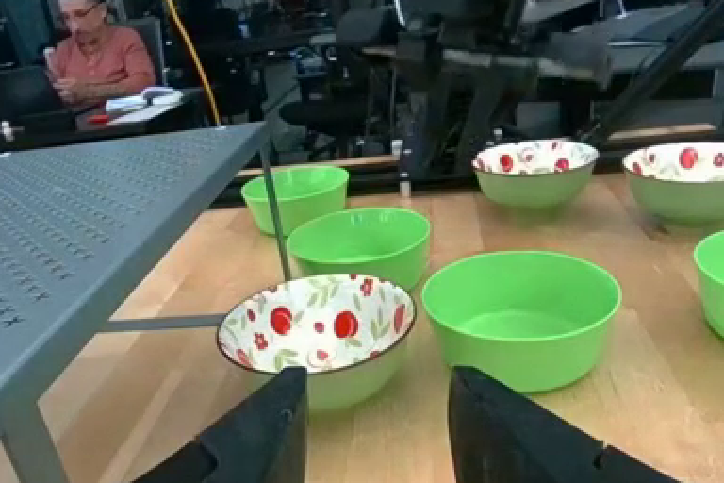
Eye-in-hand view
sideways alignment to the patterned bowl near x=327, y=325: left: 1.0 cm
the patterned bowl near x=327, y=325 forward separation from the gripper tips along the tool axis: 29.6 cm
